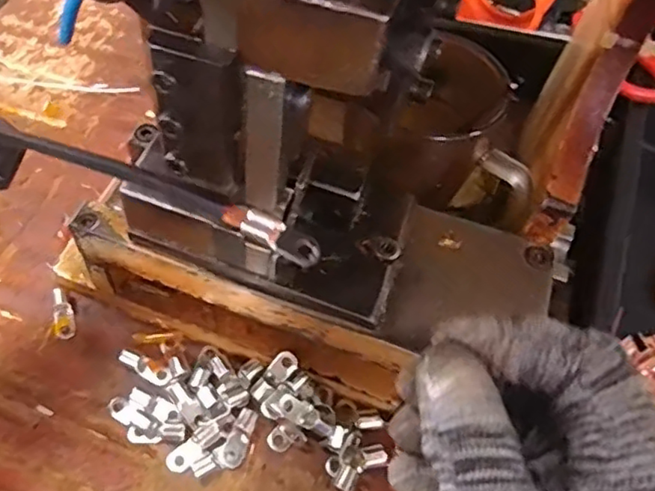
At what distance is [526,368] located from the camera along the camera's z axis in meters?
0.18

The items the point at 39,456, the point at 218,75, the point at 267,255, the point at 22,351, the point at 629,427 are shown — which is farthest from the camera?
the point at 22,351

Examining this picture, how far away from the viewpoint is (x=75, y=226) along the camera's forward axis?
30.3 cm

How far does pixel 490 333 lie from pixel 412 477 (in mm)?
53

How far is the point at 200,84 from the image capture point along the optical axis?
192 mm

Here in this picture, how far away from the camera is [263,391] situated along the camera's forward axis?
34.5cm

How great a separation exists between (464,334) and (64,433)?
0.25 metres

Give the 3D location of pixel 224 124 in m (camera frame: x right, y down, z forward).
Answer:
(-0.036, -0.042, 0.204)

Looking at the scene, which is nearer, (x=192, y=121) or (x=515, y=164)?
(x=192, y=121)

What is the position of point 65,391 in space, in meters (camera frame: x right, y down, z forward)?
(-0.154, 0.087, 0.335)

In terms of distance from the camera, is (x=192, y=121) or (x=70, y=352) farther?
(x=70, y=352)

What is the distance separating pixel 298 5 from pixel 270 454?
250 millimetres

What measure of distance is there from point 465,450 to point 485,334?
34mm

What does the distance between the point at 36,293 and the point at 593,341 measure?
32.3cm

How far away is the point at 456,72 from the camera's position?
13.93 inches

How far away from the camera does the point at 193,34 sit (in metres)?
0.18

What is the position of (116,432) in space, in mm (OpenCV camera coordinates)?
(-120, 107, 327)

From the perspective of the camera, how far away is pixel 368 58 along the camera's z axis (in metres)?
0.17

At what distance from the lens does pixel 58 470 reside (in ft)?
1.02

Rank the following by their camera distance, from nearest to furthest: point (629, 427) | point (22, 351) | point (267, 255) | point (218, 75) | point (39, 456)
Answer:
1. point (629, 427)
2. point (218, 75)
3. point (267, 255)
4. point (39, 456)
5. point (22, 351)

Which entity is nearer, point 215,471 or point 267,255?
point 267,255

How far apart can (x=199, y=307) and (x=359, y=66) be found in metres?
0.22

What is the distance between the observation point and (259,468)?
0.33 metres
